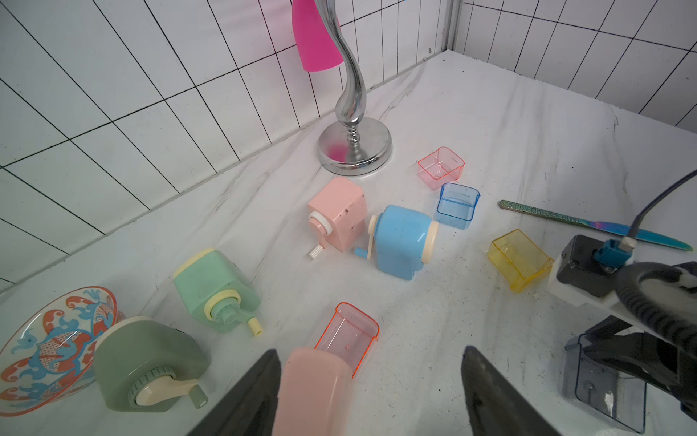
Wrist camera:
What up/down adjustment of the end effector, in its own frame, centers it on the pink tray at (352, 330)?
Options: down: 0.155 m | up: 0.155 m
down: 0.155 m
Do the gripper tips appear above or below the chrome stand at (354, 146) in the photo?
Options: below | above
below
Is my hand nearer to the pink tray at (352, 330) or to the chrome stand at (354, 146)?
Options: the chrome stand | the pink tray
the pink tray
